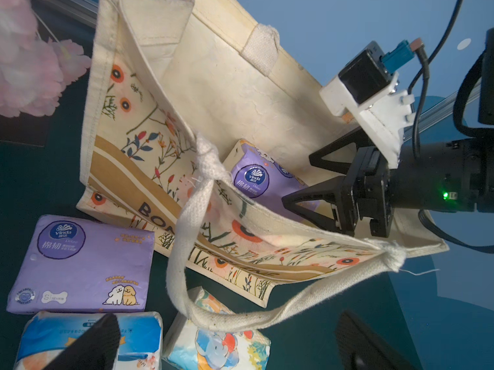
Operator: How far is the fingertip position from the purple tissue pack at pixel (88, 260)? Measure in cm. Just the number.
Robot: 22.8
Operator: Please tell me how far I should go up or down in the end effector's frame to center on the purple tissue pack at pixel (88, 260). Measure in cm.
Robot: down: 10.1
